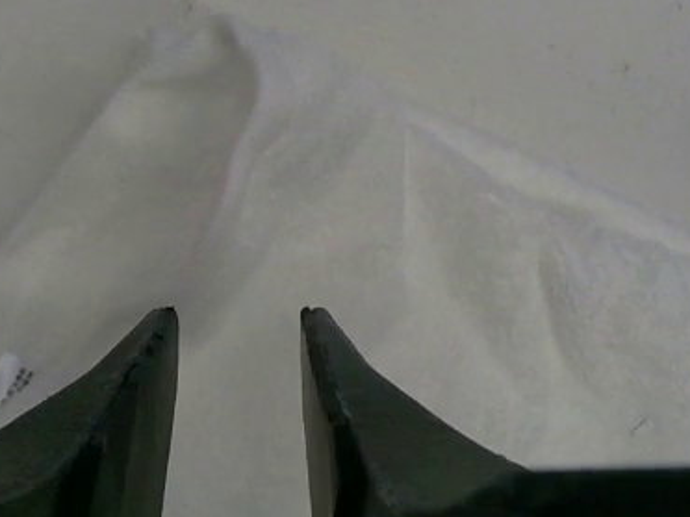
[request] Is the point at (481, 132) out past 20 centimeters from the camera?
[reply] Yes
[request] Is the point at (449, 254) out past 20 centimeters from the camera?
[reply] Yes
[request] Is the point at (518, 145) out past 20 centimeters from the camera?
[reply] Yes
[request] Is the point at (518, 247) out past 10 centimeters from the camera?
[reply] Yes
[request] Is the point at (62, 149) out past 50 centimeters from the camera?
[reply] No
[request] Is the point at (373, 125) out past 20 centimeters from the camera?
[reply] Yes
